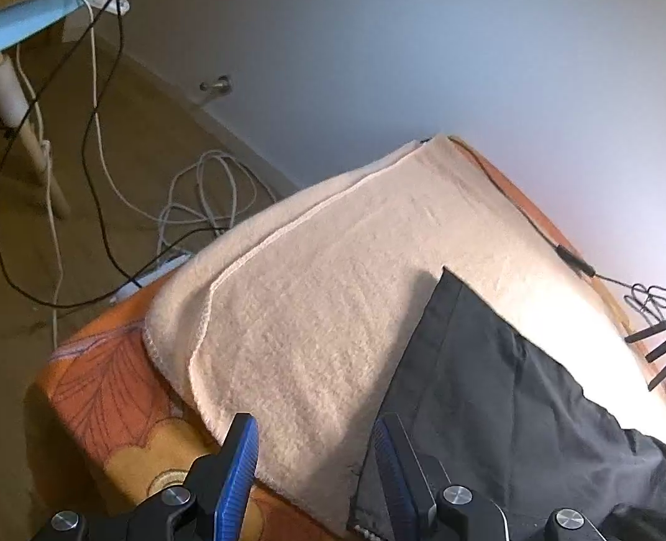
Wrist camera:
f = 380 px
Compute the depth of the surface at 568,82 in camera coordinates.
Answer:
45.5 centimetres
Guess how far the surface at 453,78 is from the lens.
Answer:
55.5 centimetres
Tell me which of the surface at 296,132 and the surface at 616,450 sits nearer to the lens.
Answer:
the surface at 616,450
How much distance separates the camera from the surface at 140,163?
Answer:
69.5 centimetres
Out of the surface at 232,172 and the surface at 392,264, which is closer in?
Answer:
the surface at 392,264
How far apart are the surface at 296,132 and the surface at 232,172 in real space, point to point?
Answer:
16.8 centimetres
